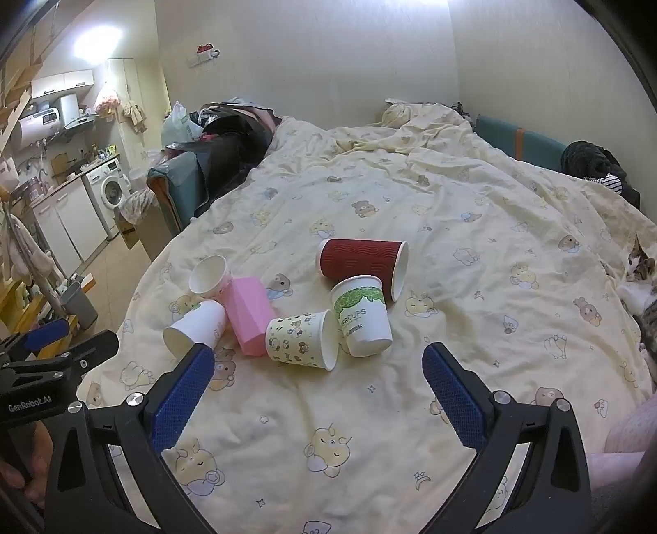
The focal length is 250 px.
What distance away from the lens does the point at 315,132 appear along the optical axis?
3.772 feet

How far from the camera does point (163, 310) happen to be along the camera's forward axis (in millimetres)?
357

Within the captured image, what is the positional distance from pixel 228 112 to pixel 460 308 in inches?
51.99

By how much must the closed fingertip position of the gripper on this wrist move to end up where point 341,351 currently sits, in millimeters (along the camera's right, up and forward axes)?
(28, -62, 176)

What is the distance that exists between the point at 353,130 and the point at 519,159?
2.975 ft

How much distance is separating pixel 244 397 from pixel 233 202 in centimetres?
50.4

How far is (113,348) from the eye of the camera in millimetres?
244

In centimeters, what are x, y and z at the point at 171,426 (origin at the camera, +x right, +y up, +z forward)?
(-5.1, -5.3, 6.5)

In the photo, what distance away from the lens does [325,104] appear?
1405mm

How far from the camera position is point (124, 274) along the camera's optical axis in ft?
4.759

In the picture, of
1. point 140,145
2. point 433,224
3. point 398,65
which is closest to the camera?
point 433,224

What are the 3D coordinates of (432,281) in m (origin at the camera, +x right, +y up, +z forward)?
(0.181, -0.013, 0.371)

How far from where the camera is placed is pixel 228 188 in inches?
31.55

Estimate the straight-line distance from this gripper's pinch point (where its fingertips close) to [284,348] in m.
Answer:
0.150

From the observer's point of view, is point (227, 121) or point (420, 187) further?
point (227, 121)

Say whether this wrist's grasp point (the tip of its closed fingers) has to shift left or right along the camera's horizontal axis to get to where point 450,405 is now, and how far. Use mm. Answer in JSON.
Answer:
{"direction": "right", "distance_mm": 49}

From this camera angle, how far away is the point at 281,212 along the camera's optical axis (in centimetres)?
60.0

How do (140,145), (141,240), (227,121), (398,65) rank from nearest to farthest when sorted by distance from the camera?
(141,240) → (227,121) → (398,65) → (140,145)

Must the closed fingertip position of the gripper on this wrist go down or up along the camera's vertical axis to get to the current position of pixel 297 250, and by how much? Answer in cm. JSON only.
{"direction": "up", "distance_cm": 7.9}

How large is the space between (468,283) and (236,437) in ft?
1.248

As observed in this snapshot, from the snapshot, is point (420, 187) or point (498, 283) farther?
point (420, 187)

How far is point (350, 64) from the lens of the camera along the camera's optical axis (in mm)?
1222

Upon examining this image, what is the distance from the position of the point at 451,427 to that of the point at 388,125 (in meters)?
1.364

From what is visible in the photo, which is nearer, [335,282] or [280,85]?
[335,282]

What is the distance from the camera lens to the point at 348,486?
16.8cm

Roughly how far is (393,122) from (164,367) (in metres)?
1.393

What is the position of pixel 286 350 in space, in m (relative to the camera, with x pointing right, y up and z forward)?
(-0.034, -0.084, 0.267)
